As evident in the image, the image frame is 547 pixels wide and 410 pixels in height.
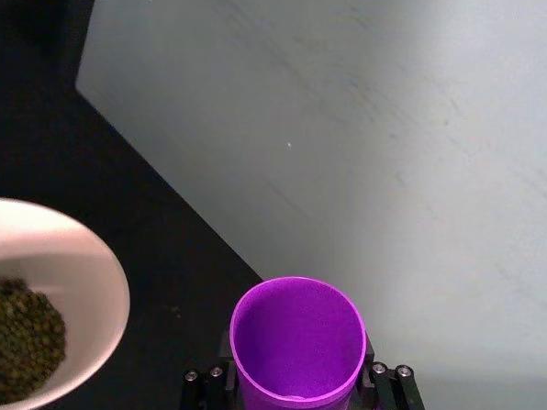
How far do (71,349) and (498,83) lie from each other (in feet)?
2.03

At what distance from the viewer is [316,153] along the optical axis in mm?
676

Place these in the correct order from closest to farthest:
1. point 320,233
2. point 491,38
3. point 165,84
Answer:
point 491,38 < point 320,233 < point 165,84

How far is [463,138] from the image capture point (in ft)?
1.88

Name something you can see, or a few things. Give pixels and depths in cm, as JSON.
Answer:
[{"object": "cup", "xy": [295, 343], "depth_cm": 16.6}]

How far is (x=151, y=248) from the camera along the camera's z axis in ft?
1.23

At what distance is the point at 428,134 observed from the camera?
591 millimetres

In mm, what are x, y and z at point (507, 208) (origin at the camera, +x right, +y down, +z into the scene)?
(371, 6, 574)

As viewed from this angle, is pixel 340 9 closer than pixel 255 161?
Yes

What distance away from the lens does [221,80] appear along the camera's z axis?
0.71 metres

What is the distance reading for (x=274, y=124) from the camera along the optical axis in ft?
2.27

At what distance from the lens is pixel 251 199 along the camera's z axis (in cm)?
76.2

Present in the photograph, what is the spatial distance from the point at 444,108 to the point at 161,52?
21.91 inches

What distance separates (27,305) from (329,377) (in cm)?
21.6

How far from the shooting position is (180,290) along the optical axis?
362mm

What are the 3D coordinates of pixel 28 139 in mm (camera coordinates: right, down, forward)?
(-259, -69, 377)

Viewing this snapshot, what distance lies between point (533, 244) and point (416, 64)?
340 mm

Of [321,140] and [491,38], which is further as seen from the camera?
[321,140]
